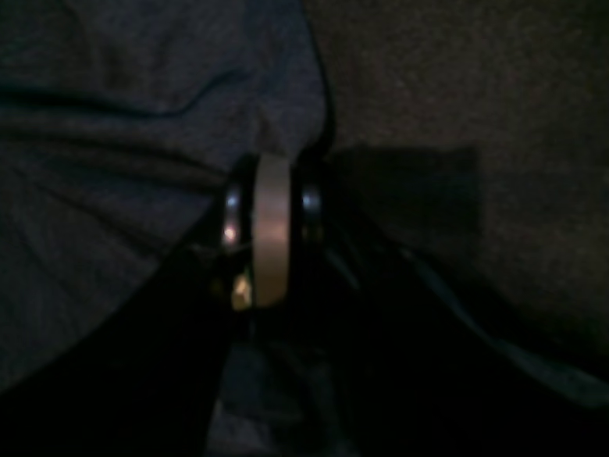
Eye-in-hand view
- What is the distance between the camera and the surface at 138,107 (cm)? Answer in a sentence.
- The distance from the camera to the surface at 138,107 is 12.6 centimetres.
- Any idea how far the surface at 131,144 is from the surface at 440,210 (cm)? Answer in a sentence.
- The surface at 131,144 and the surface at 440,210 are 9.6 centimetres apart.
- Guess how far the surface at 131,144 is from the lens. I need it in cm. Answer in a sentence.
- The estimated depth of the surface at 131,144 from the camera is 12.8 centimetres.
